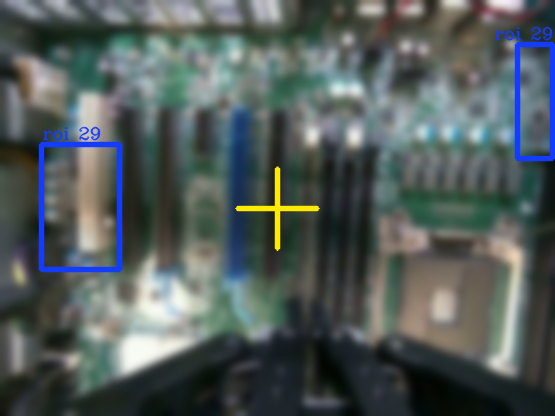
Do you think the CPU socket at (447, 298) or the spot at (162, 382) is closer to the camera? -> That's the spot at (162, 382).
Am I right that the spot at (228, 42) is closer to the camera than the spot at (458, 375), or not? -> no
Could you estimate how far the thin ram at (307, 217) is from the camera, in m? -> Around 0.187 metres.
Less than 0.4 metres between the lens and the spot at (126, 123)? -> yes
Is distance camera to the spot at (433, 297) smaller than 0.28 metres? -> yes
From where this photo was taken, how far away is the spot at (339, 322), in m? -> 0.189 metres.
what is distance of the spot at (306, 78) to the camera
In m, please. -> That's 0.182 metres.
